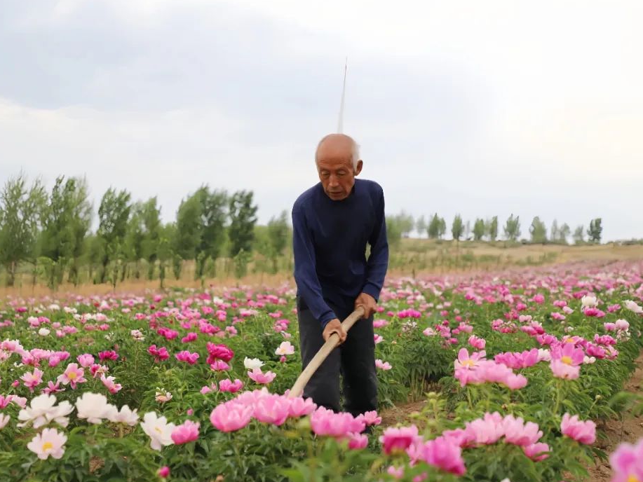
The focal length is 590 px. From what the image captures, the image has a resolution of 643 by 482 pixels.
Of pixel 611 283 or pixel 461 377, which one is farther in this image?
pixel 611 283

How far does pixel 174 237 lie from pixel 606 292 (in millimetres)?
21399

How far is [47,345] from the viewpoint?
551 centimetres

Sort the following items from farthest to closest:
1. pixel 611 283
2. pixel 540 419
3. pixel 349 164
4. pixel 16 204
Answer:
pixel 16 204 > pixel 611 283 > pixel 349 164 > pixel 540 419

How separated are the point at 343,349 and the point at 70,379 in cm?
153

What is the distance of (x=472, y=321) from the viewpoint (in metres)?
6.75

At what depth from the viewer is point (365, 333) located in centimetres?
355

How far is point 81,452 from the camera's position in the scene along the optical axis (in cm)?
200

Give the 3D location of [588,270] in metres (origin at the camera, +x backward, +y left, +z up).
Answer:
(-16.66, -7.54, -0.84)

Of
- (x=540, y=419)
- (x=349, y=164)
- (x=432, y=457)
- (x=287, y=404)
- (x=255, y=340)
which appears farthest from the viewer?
(x=255, y=340)

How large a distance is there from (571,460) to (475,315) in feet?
17.9

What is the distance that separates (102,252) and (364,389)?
22.7 metres

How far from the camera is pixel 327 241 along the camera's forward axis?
3.43m

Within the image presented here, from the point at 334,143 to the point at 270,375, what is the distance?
1.22 metres

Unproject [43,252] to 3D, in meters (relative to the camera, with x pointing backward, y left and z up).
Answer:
(-22.07, 10.53, -0.44)

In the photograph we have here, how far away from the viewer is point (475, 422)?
1703mm

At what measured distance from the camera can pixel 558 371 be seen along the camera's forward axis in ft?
6.89

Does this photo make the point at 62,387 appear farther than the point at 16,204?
No

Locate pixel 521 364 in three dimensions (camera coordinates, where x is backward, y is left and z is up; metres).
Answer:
(-2.36, -0.80, -0.50)

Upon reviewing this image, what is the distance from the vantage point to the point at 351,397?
3.65 metres

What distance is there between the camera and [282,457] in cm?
197

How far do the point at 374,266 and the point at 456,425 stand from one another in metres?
1.59

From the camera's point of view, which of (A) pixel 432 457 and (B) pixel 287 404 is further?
(B) pixel 287 404
